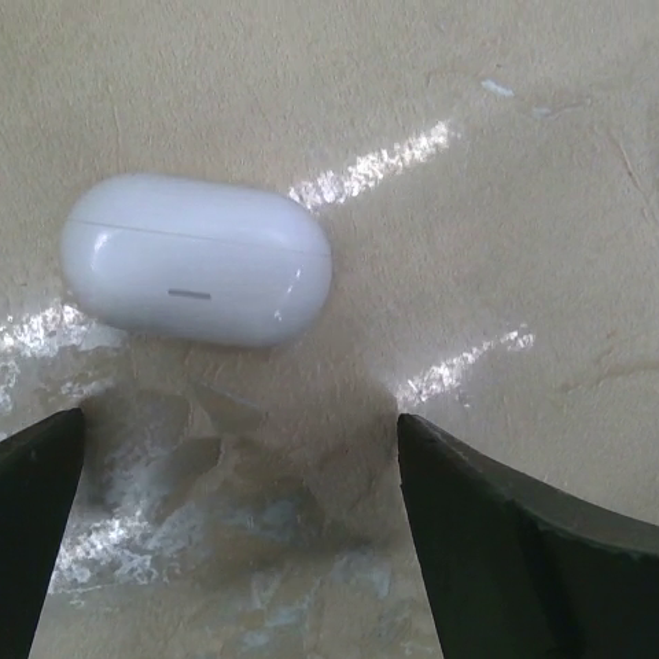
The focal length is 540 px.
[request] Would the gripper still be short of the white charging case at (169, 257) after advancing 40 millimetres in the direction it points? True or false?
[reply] false
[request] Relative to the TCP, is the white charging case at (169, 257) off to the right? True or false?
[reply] false
